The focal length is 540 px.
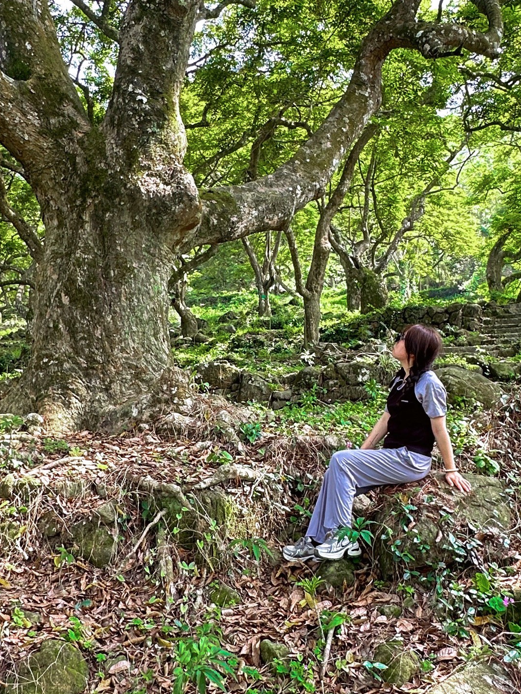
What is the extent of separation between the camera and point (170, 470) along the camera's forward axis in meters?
3.79

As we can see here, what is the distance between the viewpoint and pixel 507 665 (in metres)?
2.68

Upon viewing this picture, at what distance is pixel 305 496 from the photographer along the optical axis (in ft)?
12.8

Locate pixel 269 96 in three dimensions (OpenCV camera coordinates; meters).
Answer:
(0.15, -5.11, 10.91)

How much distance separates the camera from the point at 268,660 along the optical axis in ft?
9.48

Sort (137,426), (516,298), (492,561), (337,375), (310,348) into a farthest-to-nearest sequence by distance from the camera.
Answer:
1. (516,298)
2. (310,348)
3. (337,375)
4. (137,426)
5. (492,561)

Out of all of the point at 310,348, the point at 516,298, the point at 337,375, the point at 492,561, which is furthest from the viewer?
the point at 516,298

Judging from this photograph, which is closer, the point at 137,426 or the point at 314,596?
the point at 314,596

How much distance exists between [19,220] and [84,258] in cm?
490

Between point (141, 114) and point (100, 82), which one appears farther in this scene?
point (100, 82)

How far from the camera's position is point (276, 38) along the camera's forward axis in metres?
9.87

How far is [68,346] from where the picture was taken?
471cm

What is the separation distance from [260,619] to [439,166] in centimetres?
1447

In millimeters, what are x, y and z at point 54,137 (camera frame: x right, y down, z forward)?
(-1885, -1914, 4814)

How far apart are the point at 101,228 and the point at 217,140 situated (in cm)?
870

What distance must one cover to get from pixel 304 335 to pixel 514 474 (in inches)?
368

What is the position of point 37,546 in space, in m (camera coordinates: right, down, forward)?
(-1.39, 1.23, 3.33)

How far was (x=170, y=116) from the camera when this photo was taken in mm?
5026

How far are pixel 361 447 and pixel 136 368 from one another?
216 centimetres

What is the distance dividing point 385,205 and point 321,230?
9.07 m

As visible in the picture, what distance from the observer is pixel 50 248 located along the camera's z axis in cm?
490

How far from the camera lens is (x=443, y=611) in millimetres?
3058

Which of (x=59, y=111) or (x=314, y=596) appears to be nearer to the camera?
(x=314, y=596)
